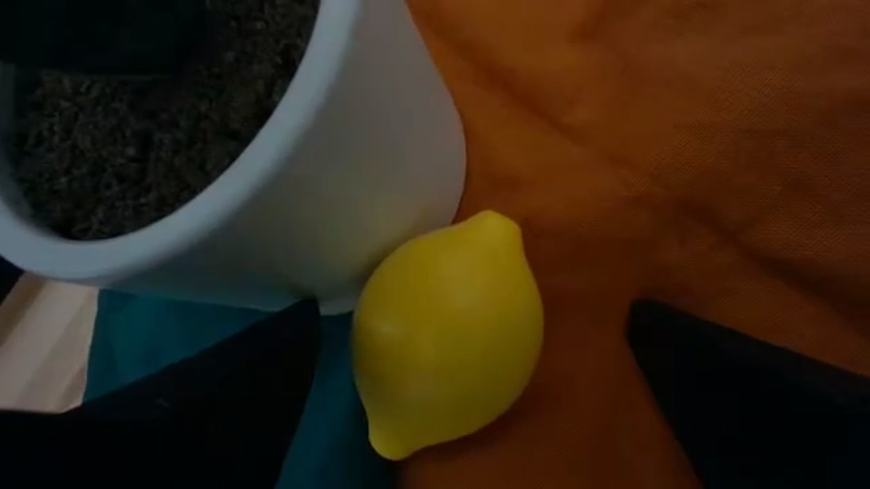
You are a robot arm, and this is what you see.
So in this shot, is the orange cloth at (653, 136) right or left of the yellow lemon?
Right.

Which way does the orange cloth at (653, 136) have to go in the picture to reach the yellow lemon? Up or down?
Down.

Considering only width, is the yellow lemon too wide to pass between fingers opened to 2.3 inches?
No.

